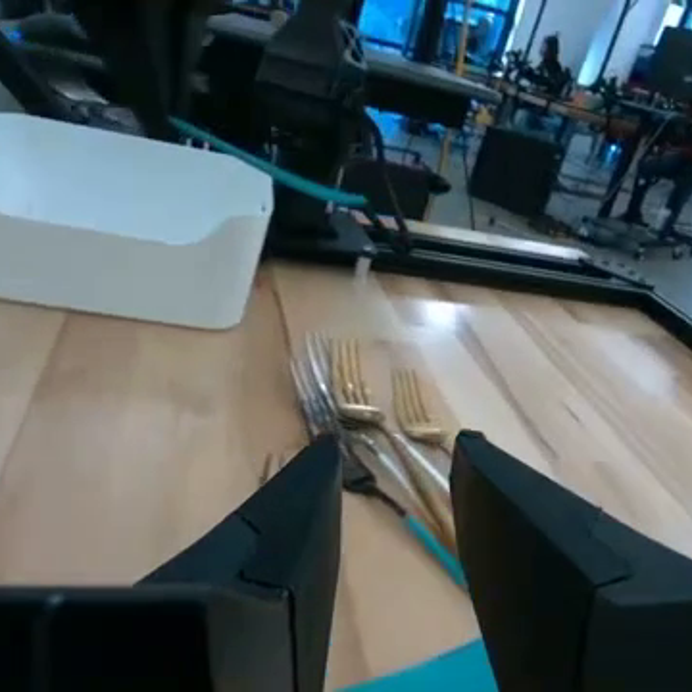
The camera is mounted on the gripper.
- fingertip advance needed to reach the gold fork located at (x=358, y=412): 0.216 meters
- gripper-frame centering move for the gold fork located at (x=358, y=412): 0.004 meters to the left, 0.098 meters down
